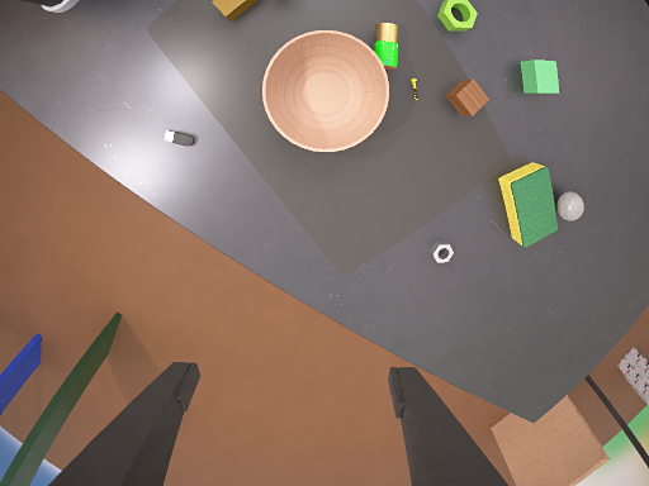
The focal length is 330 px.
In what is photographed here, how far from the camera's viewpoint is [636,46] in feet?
0.951

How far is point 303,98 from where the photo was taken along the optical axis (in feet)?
1.114

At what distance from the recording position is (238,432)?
1.640m

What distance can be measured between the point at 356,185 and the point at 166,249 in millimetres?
1035

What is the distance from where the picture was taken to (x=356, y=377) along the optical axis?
4.804ft

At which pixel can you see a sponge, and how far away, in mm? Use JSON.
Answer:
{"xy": [529, 203], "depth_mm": 361}

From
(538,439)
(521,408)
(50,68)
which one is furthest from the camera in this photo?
(538,439)

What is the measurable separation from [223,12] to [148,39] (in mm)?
108

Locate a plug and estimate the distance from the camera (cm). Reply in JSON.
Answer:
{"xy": [179, 138], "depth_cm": 34.8}

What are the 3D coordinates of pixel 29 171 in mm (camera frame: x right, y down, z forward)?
(-1315, -320, 1010)

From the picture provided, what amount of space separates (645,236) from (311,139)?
0.672 metres

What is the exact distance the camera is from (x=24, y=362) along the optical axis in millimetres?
1214

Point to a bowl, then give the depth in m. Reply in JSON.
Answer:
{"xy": [326, 91], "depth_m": 0.337}

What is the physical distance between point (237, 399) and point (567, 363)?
1486 millimetres

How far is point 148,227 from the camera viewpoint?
3.737 ft

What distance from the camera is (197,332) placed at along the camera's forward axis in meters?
1.337

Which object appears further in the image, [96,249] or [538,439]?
[538,439]

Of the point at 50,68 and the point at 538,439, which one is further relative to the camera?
the point at 538,439

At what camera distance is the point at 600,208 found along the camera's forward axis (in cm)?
40.3

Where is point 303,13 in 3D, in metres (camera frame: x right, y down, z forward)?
(-0.023, -0.258, 0.303)

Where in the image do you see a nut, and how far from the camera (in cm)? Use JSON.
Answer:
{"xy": [444, 255], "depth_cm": 42.0}

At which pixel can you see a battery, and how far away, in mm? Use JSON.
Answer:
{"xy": [387, 43], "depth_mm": 297}

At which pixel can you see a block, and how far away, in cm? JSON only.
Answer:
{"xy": [467, 98], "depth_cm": 31.6}
